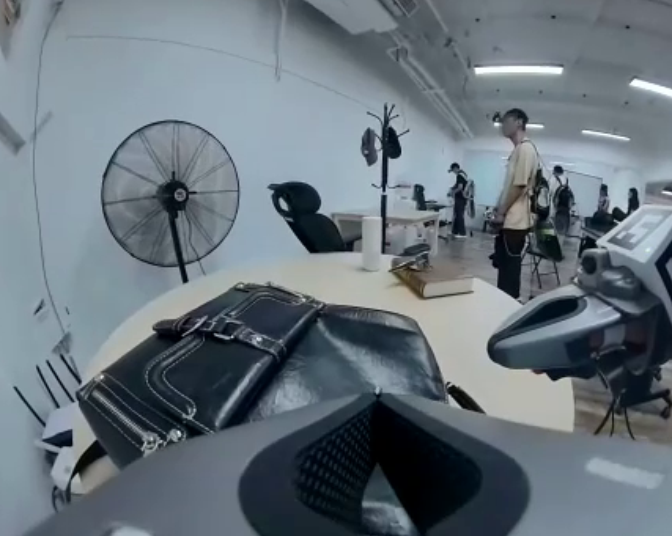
* **the spot at <443, 170> depth from viewpoint:** 4.61m.
* **the standing fan seen at <170, 192> distance from viewpoint:** 1.15m.
* **Euclidean distance the spot at <291, 151> to the standing fan seen at <170, 192>:** 1.23m.
* **estimated depth of the spot at <277, 245>:** 2.10m.
* **depth reading for the spot at <526, 102>:** 3.41m.
